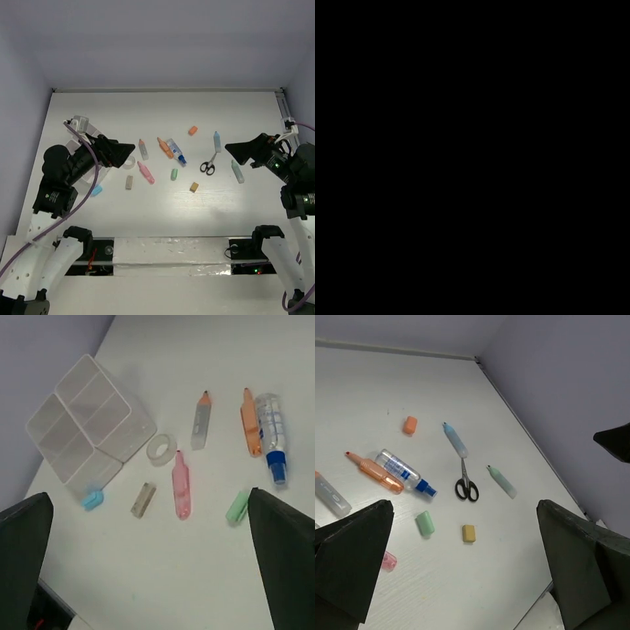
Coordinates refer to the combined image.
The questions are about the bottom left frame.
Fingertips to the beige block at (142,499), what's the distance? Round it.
45 cm

